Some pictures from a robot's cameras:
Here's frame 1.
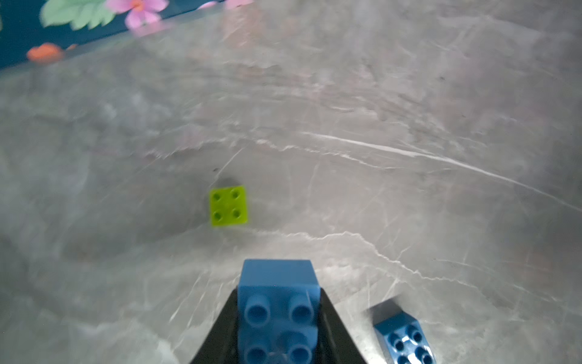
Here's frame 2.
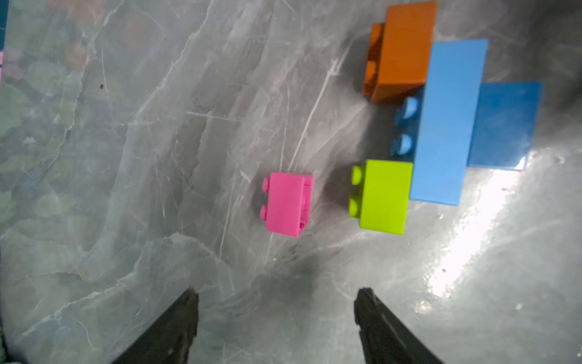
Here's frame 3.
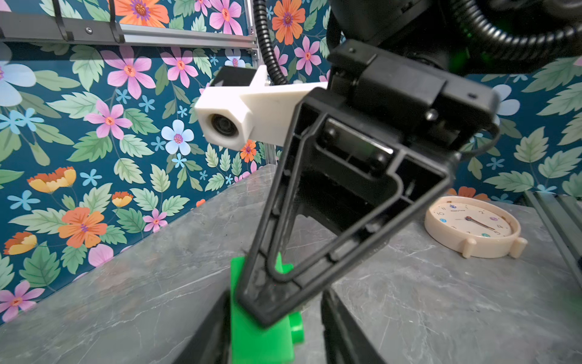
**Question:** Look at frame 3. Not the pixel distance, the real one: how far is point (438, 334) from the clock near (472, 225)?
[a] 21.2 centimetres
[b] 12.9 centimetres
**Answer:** a

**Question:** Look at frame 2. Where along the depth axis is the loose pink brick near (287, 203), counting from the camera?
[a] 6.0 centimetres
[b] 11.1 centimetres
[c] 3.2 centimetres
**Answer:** b

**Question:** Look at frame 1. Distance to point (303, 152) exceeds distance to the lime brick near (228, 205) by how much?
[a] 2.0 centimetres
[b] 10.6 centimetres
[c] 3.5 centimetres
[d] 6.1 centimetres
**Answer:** c

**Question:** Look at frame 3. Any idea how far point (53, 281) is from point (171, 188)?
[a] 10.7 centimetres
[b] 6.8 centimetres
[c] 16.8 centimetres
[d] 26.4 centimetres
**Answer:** d

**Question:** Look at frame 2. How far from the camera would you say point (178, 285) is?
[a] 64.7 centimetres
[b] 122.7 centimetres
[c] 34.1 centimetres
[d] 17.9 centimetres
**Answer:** d

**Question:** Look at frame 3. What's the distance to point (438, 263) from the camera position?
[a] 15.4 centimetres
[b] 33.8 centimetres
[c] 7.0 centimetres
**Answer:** b

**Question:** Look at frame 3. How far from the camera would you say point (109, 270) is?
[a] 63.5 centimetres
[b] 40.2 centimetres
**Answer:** b

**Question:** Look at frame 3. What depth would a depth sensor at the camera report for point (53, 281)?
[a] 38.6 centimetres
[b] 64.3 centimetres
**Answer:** a

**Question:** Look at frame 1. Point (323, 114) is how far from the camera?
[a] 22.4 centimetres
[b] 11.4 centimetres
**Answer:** a

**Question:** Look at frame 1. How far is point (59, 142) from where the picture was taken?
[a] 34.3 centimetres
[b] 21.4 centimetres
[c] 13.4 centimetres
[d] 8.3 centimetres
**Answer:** b

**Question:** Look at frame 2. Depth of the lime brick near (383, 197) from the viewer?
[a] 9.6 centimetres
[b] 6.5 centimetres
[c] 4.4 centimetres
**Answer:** a

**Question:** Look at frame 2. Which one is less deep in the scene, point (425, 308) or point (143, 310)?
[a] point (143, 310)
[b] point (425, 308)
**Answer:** b

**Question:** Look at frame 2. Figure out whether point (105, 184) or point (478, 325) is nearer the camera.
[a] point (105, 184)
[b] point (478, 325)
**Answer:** b

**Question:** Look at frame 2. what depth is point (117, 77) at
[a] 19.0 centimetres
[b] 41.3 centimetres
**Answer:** a

